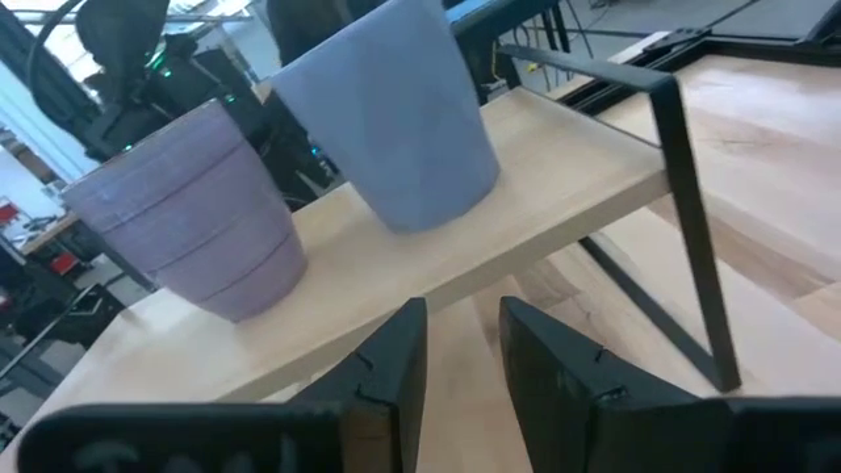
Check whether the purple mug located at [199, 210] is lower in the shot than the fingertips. No.
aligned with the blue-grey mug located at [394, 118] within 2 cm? No.
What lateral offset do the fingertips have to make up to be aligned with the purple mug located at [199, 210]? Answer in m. 0.116 m to the left.
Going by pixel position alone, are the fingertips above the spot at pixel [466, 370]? Yes.
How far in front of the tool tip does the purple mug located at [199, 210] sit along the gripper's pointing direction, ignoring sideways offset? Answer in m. 0.097 m.
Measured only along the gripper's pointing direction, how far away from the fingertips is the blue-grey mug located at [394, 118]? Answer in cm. 9.6 cm.
